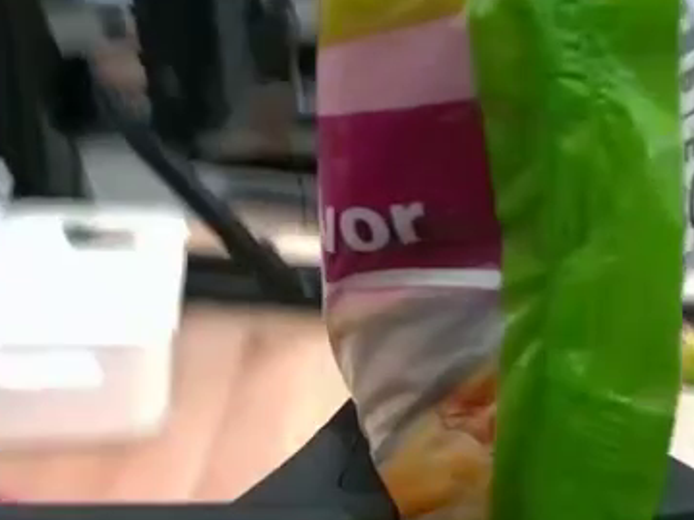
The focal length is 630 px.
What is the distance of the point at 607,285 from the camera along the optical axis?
5.5cm

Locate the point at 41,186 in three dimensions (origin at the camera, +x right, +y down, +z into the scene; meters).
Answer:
(-0.257, -0.062, 0.550)

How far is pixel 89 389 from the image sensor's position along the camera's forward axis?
386 mm

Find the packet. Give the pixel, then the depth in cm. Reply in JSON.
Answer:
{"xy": [561, 202], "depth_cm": 5.6}

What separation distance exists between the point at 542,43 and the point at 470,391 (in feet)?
0.114

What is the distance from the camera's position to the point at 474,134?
0.198 feet

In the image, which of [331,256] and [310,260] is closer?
[331,256]

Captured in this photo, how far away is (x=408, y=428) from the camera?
0.221 ft

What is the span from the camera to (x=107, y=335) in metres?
0.373

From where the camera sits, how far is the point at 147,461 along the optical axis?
395 millimetres

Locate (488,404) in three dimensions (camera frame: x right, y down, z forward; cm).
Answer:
(1.4, 1.5, 6.3)

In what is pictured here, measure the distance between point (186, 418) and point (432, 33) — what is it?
411mm

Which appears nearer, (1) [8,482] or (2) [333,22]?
(2) [333,22]

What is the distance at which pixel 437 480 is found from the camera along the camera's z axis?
0.213 feet

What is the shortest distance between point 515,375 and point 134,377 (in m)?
0.366

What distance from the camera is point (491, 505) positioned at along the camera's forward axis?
0.204 feet

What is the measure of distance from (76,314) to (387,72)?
1.367 ft

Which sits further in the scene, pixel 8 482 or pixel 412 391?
pixel 8 482
